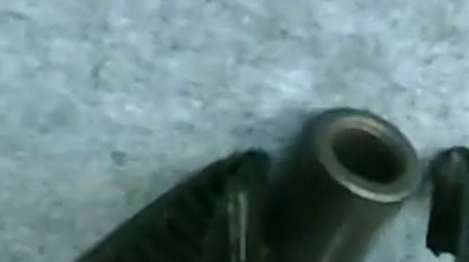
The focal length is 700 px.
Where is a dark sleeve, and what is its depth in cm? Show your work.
Position in the image: (325, 230)
Endpoints: (267, 172), (372, 249)
Span in the image = √((372 − 267)² + (249 − 172)²) = 130 px
Actual span ≈ 2.0 cm
Distance = focal length × actual span ÷ span in the image = 700 × 2.0 ÷ 130 = 10.8 cm
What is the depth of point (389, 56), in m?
0.101
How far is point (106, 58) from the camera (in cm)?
9.5
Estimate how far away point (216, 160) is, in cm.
10.9
